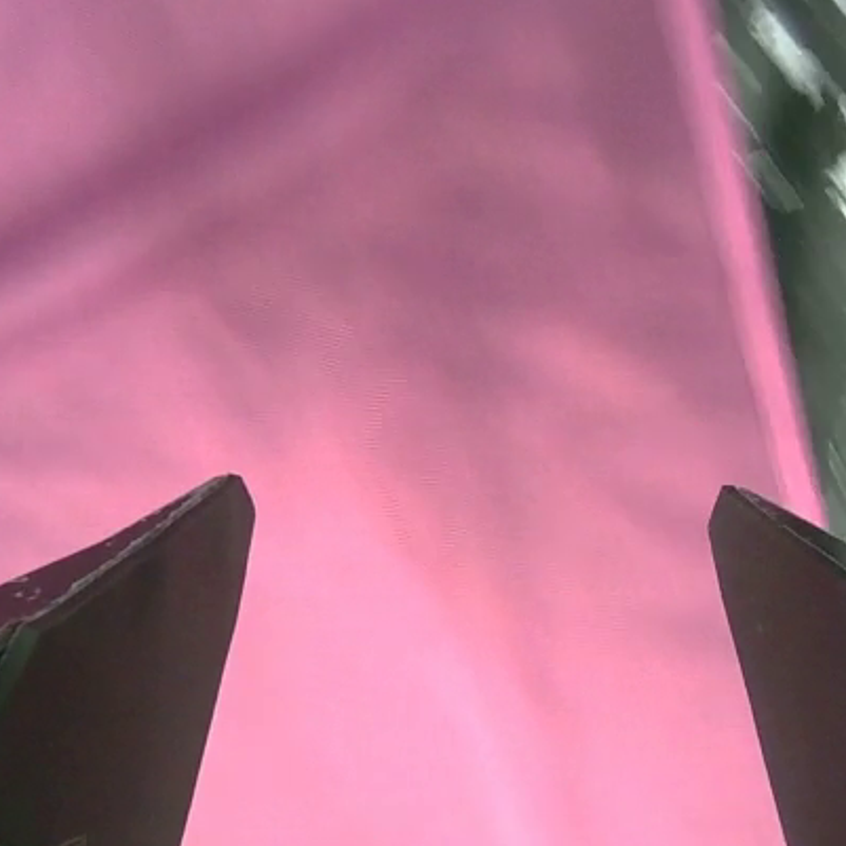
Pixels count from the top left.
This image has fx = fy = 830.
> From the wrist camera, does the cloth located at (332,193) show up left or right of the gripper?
Easy: left.
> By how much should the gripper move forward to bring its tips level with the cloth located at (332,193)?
7.4 cm more.
